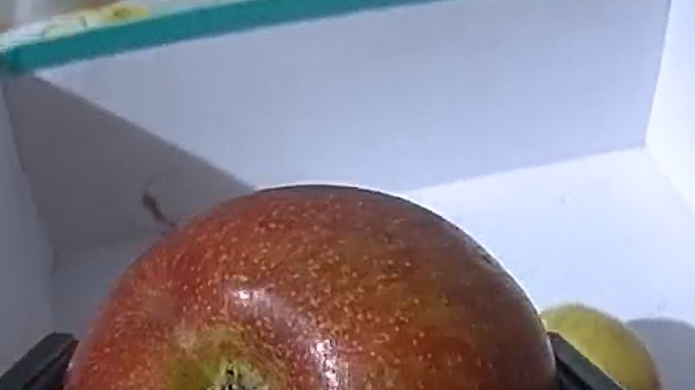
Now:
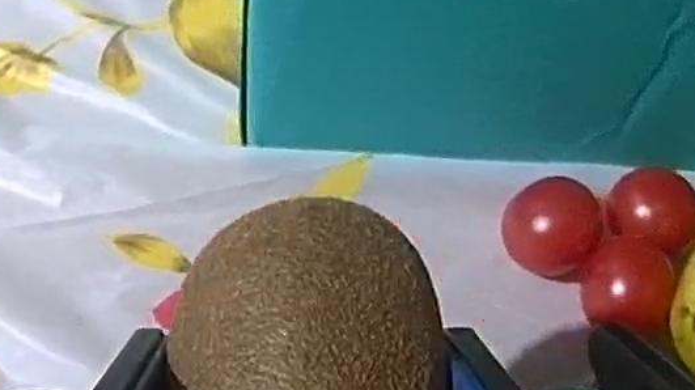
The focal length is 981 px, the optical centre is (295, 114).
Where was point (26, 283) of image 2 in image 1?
out of view
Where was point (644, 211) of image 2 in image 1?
out of view
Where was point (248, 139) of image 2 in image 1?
out of view
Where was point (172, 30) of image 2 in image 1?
out of view
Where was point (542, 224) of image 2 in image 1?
out of view
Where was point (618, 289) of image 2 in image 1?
out of view
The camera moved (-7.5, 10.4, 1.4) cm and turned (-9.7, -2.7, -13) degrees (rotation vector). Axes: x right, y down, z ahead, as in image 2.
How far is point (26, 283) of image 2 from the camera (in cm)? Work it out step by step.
Match in image 1: out of view, so can't triangulate
Depth by eye ≈ 23.9 cm
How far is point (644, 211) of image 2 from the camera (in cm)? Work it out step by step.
Match in image 1: out of view, so can't triangulate
Depth by eye ≈ 24.7 cm
